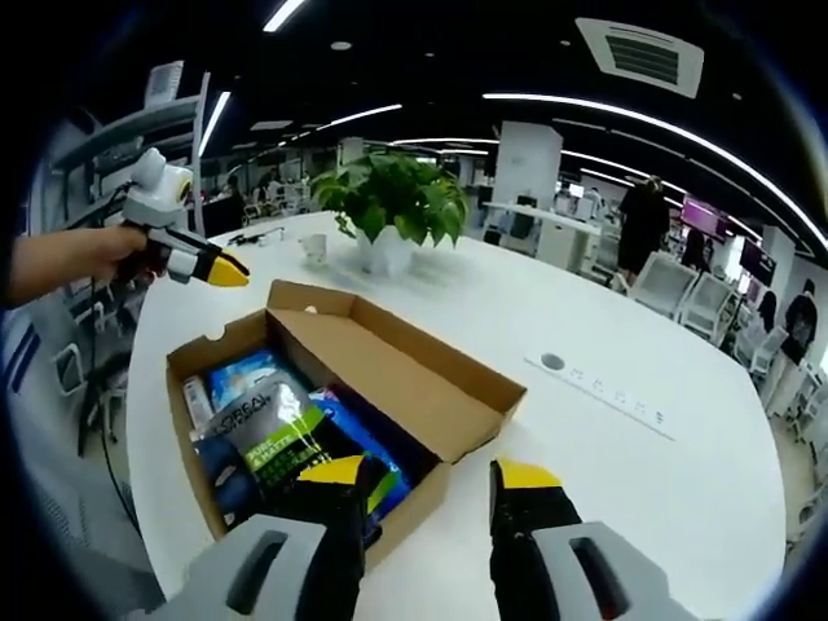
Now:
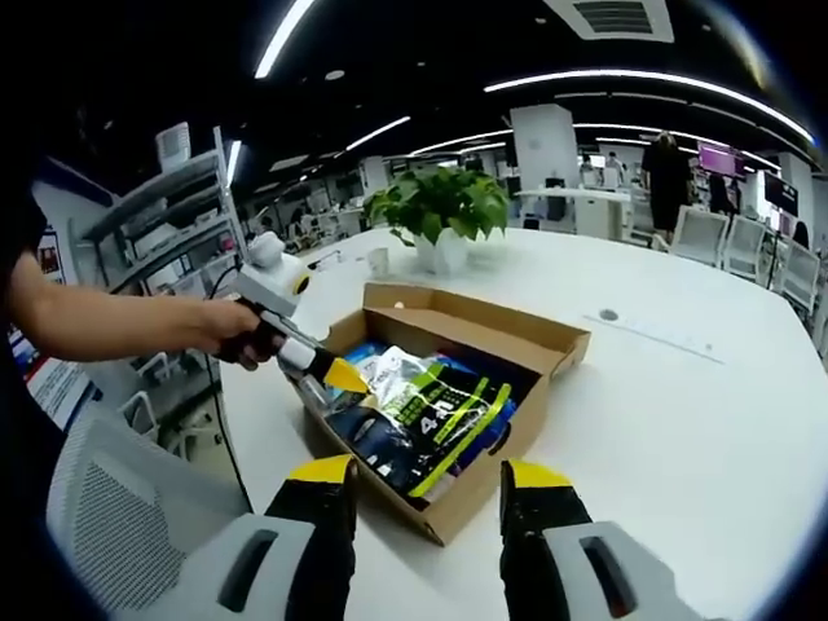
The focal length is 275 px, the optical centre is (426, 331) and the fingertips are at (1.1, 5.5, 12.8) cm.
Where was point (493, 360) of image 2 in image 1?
[387, 422]
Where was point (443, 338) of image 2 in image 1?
[333, 374]
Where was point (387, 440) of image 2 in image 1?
[245, 499]
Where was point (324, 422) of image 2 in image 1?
[192, 447]
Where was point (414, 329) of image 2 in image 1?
[308, 352]
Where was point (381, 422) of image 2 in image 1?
[241, 473]
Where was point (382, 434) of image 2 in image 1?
[241, 488]
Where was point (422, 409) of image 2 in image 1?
[286, 471]
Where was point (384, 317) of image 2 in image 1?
[283, 327]
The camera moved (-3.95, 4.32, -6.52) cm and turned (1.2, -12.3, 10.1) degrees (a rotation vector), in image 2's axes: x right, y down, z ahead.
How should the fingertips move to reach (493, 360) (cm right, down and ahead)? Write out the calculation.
Same point in image 1: (387, 422)
Lens distortion: small
Corrected for the turn = (387, 422) rotated by (-1.2, 12.3, -10.1) degrees = (463, 429)
Parallax in y = 429 − 360 = 69 px
Pixels from centre = 429 − 331 = 98 px
Depth = (focal length × move down − pixels from centre × move ahead) / parallax = (275 × 4.32 − 98 × (-6.52)) / 69 = (1188 − (-638.96)) / 69 = 1826.96 / 69 = 26.5 cm
Right of the camera ≈ 6.7 cm
Down from the camera ≈ 2.8 cm
From the fingertips = (right, down, depth) − fingertips = (6.7, 2.8, 26.5) − (1.1, 5.5, 12.8) = (5.6, -2.7, 13.7) cm
If I closed now, would that point be between the fingertips? no
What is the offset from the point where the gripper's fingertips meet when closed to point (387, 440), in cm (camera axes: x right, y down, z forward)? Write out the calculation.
Same point in image 1: (245, 499)
Lens distortion: too large to triangulate
Estimated depth ≈ 21.3 cm
Right of the camera ≈ -3.2 cm
Down from the camera ≈ 9.0 cm
From the fingertips = (right, down, depth) − fingertips = (-3.2, 9.0, 21.3) − (1.1, 5.5, 12.8) = (-4.3, 3.5, 8.5) cm
If I closed now, would that point be between the fingertips? no
